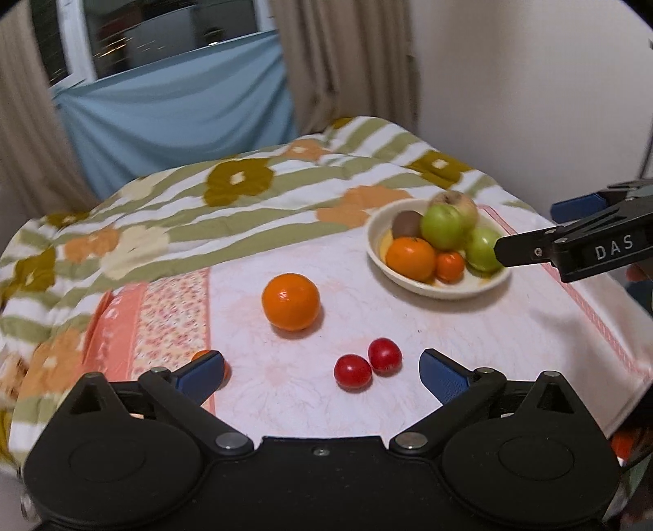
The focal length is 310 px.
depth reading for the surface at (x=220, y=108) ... 1269 mm
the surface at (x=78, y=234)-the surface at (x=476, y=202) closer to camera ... the surface at (x=476, y=202)
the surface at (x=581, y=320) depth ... 279 mm
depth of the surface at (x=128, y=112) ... 1089 mm
